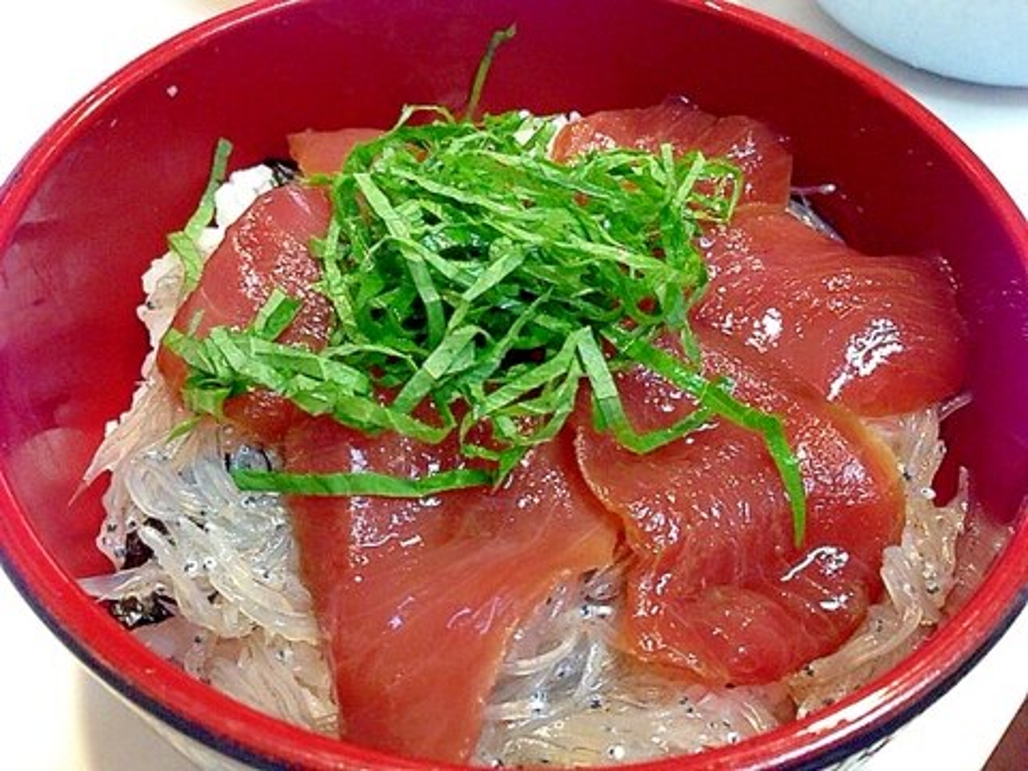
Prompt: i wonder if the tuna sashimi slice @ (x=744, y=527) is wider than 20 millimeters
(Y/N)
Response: Y

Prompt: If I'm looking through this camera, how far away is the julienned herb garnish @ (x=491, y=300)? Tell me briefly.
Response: About 262 millimeters from the camera.

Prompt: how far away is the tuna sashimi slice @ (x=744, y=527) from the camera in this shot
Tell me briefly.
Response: Looks like 257 millimeters.

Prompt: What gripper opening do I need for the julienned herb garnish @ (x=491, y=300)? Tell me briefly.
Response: I'd put it at 66 millimeters.

